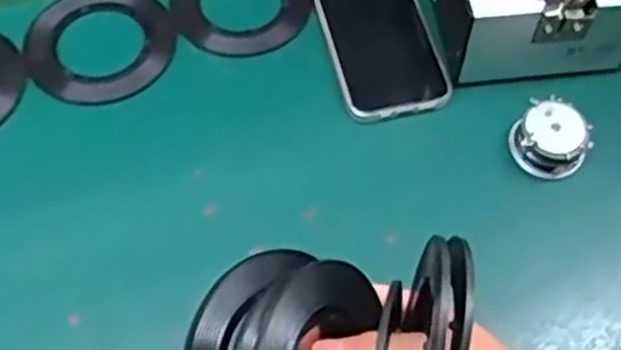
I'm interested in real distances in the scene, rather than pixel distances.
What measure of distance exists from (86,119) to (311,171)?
157 mm

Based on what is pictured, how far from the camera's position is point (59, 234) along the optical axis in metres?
0.530

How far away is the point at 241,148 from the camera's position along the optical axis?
536mm

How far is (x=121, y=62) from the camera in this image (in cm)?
57.8

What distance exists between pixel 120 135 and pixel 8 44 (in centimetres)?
10.9

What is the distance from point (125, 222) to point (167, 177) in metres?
0.038

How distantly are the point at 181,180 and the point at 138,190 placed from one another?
28mm

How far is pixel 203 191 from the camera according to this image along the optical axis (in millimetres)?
530

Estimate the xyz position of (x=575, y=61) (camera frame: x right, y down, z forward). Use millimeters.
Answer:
(185, -79, 553)

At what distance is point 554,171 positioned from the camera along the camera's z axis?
1.734 feet

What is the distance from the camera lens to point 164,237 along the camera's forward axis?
52.2 cm

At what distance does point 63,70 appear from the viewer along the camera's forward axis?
1.885 ft

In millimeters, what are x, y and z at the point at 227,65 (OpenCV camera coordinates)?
(-57, -77, 570)

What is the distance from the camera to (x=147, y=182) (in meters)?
0.538

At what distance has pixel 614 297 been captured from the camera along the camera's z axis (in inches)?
19.61

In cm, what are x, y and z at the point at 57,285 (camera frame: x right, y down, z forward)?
(-14.9, 6.4, 51.3)

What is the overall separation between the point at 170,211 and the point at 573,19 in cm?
28.5
